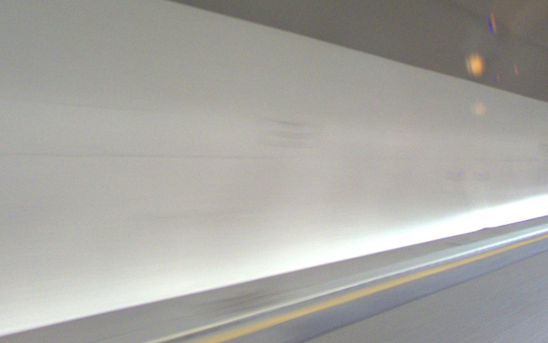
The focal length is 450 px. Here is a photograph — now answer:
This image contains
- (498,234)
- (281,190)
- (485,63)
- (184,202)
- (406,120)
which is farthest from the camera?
(485,63)

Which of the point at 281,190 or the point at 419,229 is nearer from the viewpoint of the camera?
the point at 281,190

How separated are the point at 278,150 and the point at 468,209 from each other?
5.00 meters

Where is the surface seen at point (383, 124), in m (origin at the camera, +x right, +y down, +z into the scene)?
(1.80, -0.76, 7.42)

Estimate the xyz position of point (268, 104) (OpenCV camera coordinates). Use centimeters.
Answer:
(-7, -83, 579)

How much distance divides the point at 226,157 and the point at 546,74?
9826 millimetres

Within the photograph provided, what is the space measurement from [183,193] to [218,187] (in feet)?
1.50

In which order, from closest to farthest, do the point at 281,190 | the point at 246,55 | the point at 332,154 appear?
the point at 246,55 → the point at 281,190 → the point at 332,154

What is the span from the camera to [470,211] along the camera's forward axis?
29.6 ft

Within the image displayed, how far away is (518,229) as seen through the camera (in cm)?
924

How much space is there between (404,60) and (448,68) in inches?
58.0

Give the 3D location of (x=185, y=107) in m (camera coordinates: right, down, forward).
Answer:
(-0.98, -0.68, 5.02)

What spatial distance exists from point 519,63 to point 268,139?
7.45m

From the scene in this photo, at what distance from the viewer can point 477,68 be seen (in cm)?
905

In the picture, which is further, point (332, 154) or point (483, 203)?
point (483, 203)

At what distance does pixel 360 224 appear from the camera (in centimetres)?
675

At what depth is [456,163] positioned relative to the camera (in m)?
9.03

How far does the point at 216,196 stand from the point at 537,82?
9700 mm

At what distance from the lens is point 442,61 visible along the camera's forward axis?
8180 mm

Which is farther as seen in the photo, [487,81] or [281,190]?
[487,81]

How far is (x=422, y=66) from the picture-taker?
786 cm

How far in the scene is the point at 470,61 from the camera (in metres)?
8.80

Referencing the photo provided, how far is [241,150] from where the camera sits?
5.55 m
